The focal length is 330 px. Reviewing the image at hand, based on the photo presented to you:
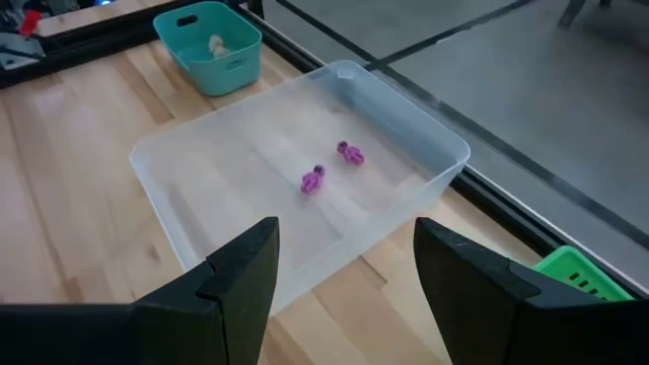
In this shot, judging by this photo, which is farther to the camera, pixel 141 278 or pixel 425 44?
pixel 425 44

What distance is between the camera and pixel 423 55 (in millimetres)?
2110

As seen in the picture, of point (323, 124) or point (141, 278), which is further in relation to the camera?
point (323, 124)

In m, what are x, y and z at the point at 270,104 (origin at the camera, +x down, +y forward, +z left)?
(-0.082, 0.357, 0.054)

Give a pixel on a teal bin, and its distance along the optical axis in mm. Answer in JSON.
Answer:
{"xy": [208, 41], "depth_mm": 507}

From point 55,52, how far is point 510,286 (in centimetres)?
62.0

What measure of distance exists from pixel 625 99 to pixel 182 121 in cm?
236.9

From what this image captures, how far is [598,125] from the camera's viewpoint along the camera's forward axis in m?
1.689

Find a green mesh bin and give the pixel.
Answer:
(587, 274)

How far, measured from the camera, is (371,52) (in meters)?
2.120

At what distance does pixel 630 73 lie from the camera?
1980mm

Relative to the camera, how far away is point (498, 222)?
318mm

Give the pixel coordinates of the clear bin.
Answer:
(303, 188)

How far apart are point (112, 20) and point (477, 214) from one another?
0.612 metres

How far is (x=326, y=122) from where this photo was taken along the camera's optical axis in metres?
0.407

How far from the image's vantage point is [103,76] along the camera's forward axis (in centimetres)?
46.9

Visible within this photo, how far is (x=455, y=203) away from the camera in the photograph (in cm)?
33.4

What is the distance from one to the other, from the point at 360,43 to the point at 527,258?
84.18 inches

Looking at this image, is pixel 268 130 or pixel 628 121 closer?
pixel 268 130

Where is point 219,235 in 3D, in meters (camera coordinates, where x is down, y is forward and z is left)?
(0.051, 0.310, 0.095)
